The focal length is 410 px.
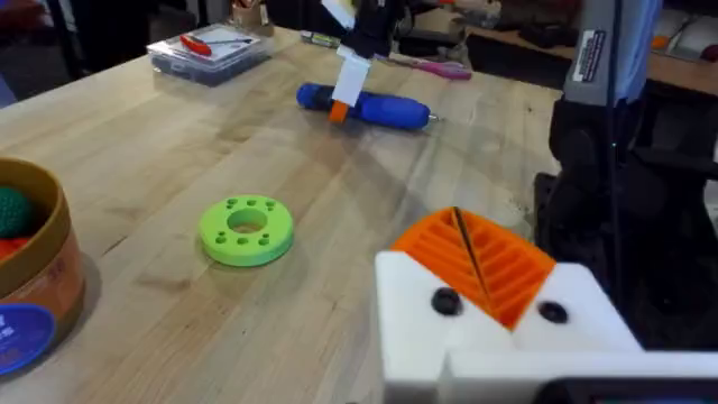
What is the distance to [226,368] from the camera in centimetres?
29.5

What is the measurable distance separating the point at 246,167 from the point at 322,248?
0.166 metres

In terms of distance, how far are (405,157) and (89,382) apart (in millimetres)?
425

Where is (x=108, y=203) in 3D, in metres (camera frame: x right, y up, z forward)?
(-0.254, 0.003, 0.419)

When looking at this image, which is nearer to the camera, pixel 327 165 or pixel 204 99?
pixel 327 165

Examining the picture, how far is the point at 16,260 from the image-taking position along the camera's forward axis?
9.18 inches

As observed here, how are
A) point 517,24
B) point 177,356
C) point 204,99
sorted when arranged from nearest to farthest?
1. point 177,356
2. point 204,99
3. point 517,24

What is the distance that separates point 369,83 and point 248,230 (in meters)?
0.458

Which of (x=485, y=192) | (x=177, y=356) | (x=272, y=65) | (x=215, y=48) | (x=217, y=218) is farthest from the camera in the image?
(x=272, y=65)

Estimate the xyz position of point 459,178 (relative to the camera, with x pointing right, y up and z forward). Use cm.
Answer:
(13.7, 3.6, 53.9)

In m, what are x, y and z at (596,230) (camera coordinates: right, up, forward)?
(0.243, -0.025, 0.413)

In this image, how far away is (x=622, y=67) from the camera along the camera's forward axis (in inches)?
14.07

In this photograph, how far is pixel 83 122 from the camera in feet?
1.767

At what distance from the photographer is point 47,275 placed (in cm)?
25.8

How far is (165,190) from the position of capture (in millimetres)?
448

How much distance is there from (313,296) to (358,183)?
0.186m

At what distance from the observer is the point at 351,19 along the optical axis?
1.775 ft

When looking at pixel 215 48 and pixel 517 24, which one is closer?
pixel 215 48

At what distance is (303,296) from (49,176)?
8.19 inches

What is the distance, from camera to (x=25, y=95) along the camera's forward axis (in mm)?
2268

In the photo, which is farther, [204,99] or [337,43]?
[337,43]

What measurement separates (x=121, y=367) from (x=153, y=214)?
0.171m

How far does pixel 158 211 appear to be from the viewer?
419 millimetres
